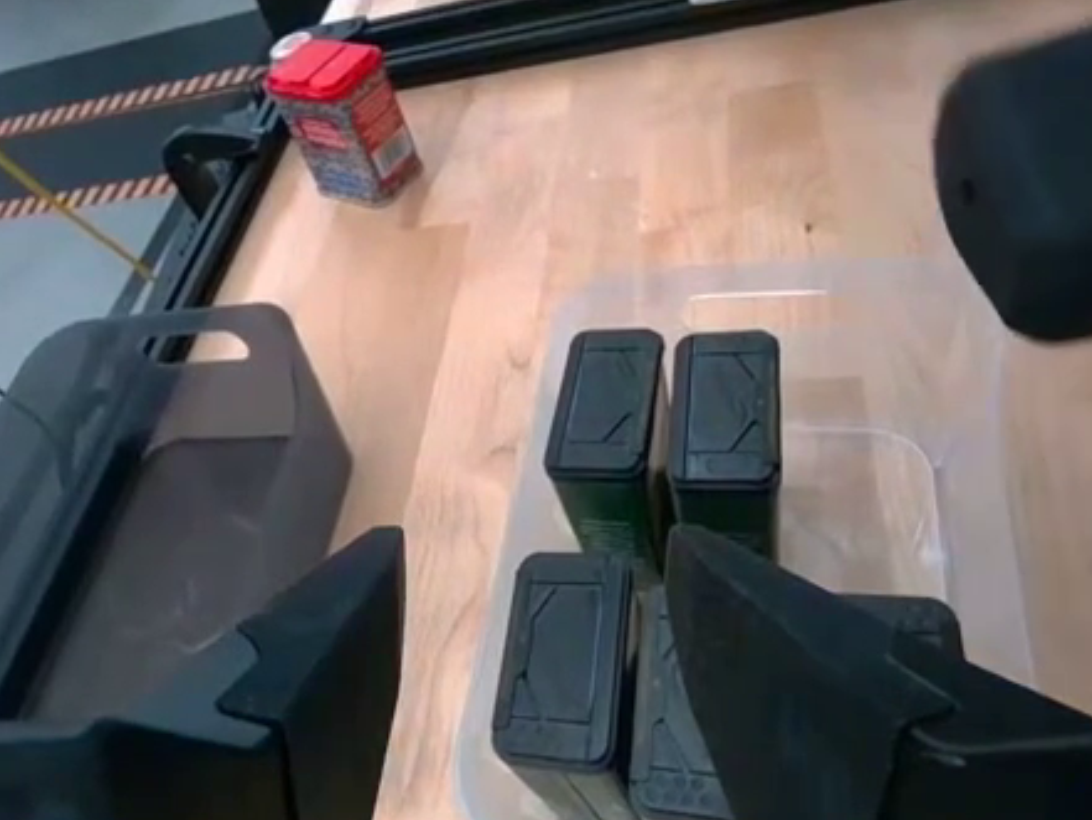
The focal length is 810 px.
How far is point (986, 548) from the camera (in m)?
0.273
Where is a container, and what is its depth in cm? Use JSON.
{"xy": [887, 330], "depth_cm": 33.7}
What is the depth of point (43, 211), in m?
2.515
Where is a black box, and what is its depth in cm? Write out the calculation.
Location: (563, 699)
Edges: (496, 699), (632, 692)
Span in pixels = √((632 − 496)² + (699 − 692)²) = 136 px
Actual span ≈ 3.4 cm
Distance from the camera = focal length × actual span / span in pixels = 810 × 3.4 / 136 = 20.2 cm
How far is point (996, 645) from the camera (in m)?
0.255
